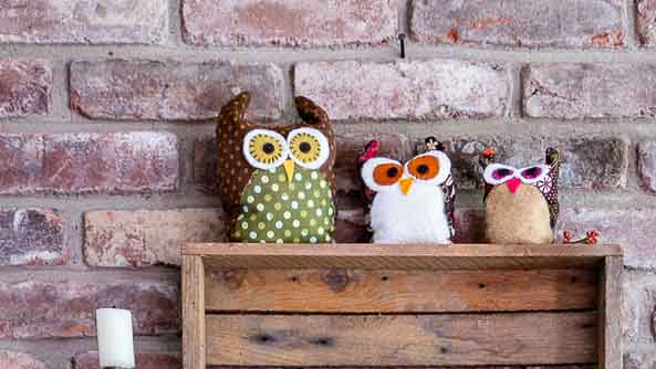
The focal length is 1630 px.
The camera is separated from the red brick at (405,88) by 5 feet.
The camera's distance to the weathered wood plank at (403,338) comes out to 5 feet.
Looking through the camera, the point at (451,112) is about 5 feet away.
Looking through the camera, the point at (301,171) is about 5 feet away.
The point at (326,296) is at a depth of 5 feet.
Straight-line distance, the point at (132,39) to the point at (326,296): 1 foot.
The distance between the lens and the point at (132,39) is 5 feet.
